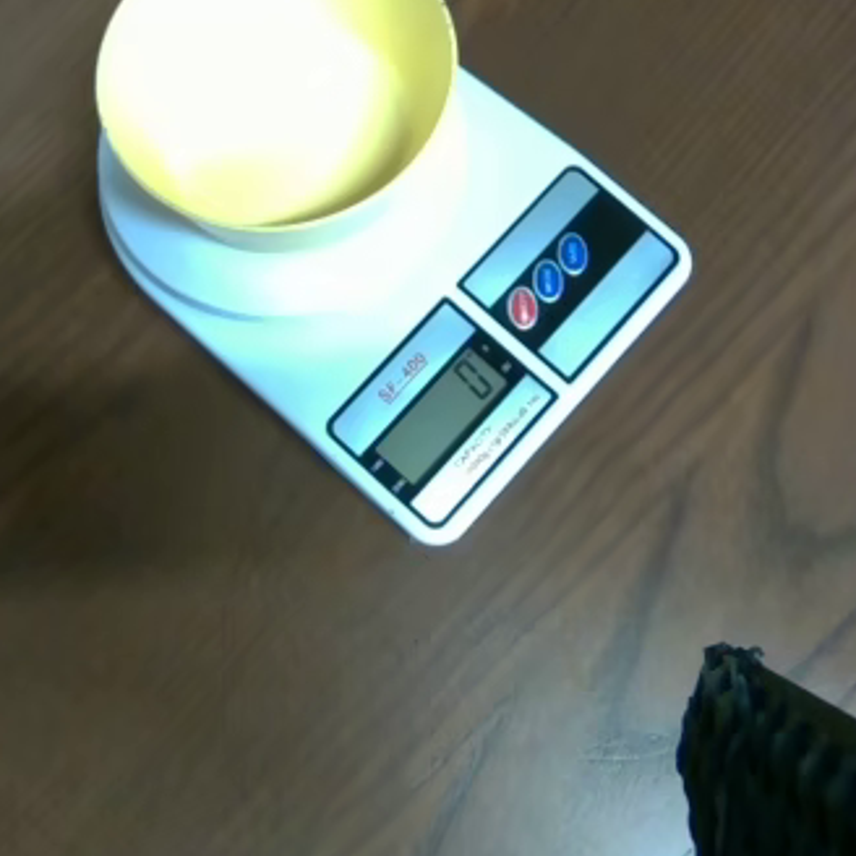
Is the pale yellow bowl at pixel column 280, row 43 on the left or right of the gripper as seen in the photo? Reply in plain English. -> For the pale yellow bowl, it's left.
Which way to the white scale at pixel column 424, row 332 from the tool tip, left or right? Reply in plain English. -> Right, I think.
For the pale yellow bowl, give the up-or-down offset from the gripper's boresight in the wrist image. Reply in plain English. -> Roughly 5.6 centimeters up.
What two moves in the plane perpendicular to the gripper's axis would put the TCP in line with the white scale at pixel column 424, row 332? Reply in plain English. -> The gripper should go 4.2 centimeters right and 4.1 centimeters down.
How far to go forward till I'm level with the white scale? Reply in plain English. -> 22.5 centimeters more.
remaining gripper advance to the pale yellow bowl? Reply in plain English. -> It's 27.7 centimeters.
